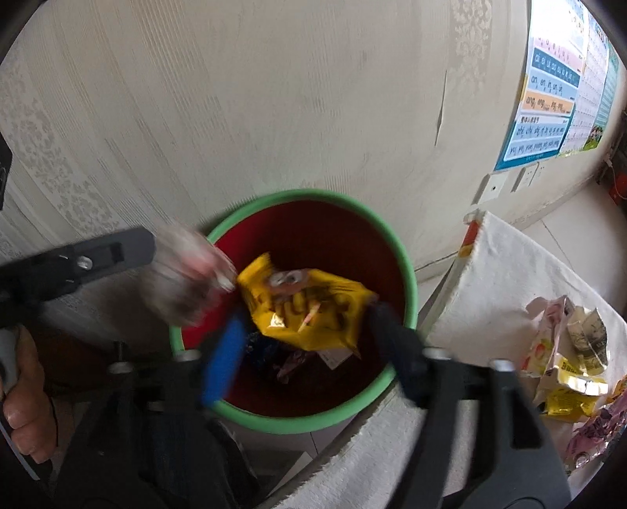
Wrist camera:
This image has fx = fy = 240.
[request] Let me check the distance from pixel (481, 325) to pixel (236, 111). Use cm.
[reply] 31.4 cm
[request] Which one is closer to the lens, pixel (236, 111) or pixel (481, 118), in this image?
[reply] pixel (236, 111)
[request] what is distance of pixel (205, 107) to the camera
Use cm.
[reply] 17.9 cm
